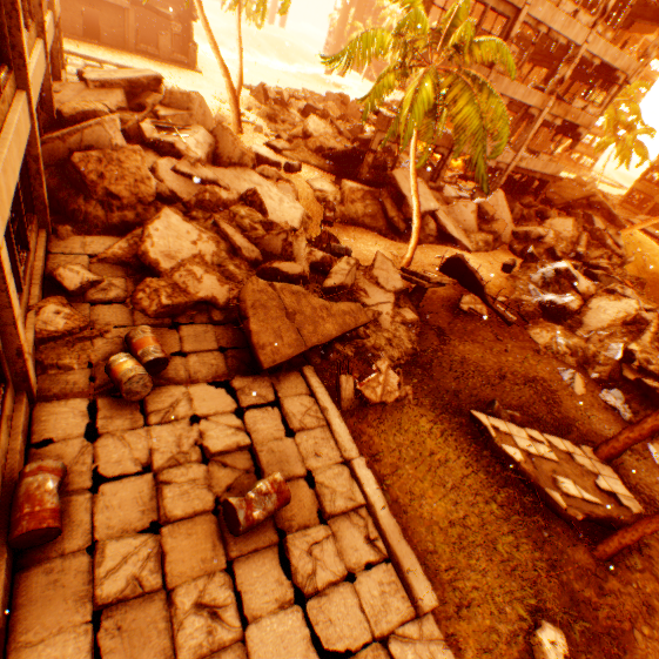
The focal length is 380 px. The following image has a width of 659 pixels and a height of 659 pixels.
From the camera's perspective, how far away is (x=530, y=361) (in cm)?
1348

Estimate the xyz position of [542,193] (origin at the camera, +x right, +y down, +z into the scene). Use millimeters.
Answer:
(14491, -9329, 25240)

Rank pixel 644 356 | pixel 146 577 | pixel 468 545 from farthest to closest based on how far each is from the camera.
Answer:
pixel 644 356 > pixel 468 545 > pixel 146 577

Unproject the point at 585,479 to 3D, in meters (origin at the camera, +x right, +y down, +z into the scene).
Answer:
(6.36, 3.72, 9.51)

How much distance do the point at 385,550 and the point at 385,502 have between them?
79 cm

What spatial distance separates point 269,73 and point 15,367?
67.1 meters

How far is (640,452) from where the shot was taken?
11.5m

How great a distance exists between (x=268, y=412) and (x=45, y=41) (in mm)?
12177

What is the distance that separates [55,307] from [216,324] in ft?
10.6

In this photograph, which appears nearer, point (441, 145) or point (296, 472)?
point (296, 472)

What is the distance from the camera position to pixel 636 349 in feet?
42.8

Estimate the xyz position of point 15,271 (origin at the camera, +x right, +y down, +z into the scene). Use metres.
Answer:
(-5.51, -1.02, 6.57)

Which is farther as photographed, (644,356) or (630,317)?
(630,317)

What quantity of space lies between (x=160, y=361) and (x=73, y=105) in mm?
9247

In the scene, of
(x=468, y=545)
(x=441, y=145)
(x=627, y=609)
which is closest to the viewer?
(x=468, y=545)

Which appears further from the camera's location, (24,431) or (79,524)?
(24,431)

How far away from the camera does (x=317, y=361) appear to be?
9403 mm

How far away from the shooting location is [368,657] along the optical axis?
535cm

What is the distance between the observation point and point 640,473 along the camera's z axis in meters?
10.9

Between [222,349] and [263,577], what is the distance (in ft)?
15.3

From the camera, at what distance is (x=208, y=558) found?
5561mm

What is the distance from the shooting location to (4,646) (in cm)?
436

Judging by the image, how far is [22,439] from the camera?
568 cm
